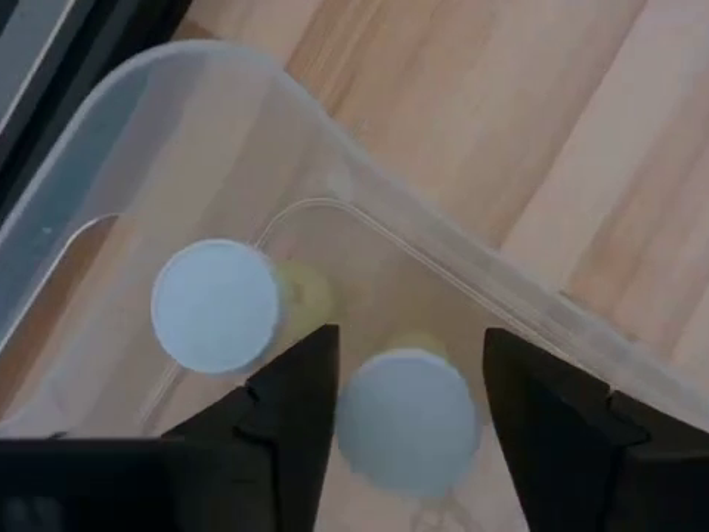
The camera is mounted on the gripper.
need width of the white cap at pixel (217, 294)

2.5 cm.

